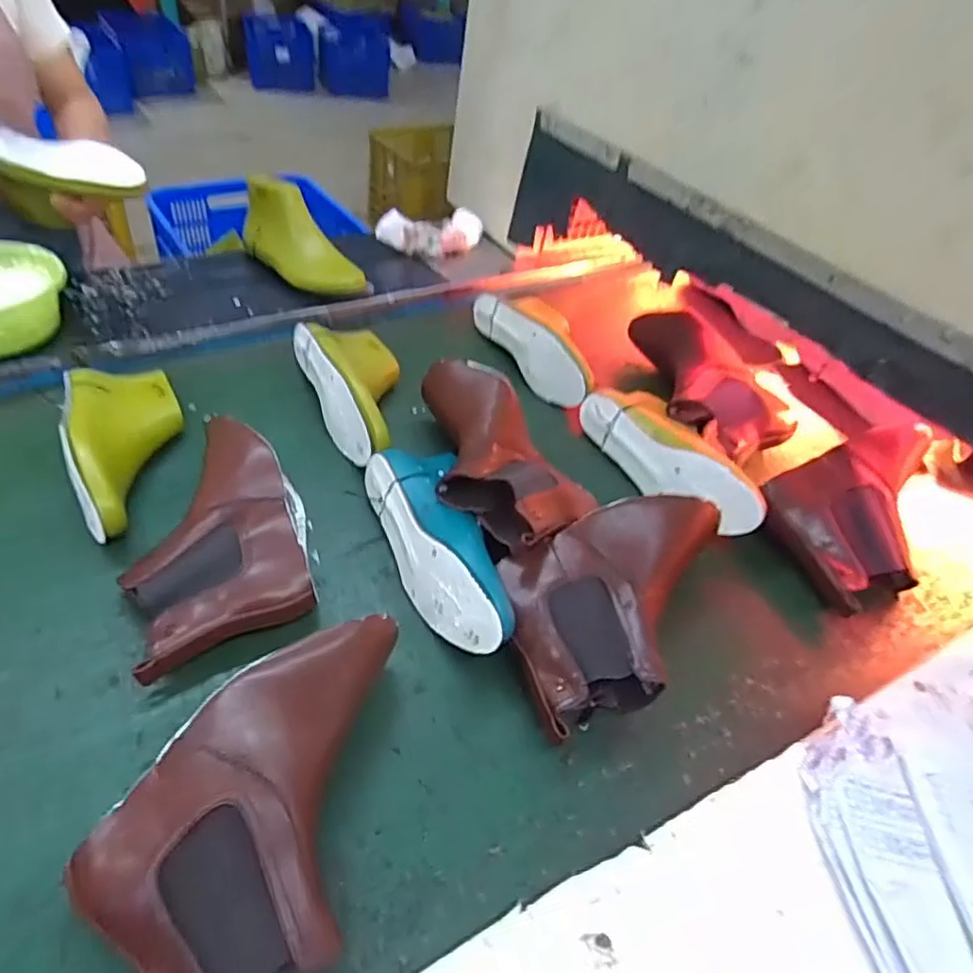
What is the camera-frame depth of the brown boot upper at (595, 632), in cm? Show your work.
Edge pixels: (623, 498), (623, 712)
Real size parallel to the image plane ≈ 19.6 cm
Apparent size = 712 - 498 = 214 px
Focal length ≈ 640 px
Distance from the camera = focal length · real size / apparent size = 640 · 19.6 / 214 = 58.6 cm
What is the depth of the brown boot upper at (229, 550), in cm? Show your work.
Edge pixels: (214, 417), (214, 647)
Real size parallel to the image plane ≈ 21.8 cm
Apparent size = 647 - 417 = 230 px
Distance from the camera = focal length · real size / apparent size = 640 · 21.8 / 230 = 60.7 cm
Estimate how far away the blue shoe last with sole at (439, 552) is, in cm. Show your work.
Edge pixels: (400, 449), (480, 655)
Real size parallel to the image plane ≈ 21.3 cm
Apparent size = √((480 - 400)² + (655 - 449)²) = 221 px
Distance from the camera = focal length · real size / apparent size = 640 · 21.3 / 221 = 61.7 cm
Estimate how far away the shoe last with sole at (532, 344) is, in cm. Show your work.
Edge pixels: (482, 294), (580, 403)
Real size parallel to the image plane ≈ 20.9 cm
Apparent size = √((580 - 482)² + (403 - 294)²) = 147 px
Distance from the camera = focal length · real size / apparent size = 640 · 20.9 / 147 = 91.0 cm
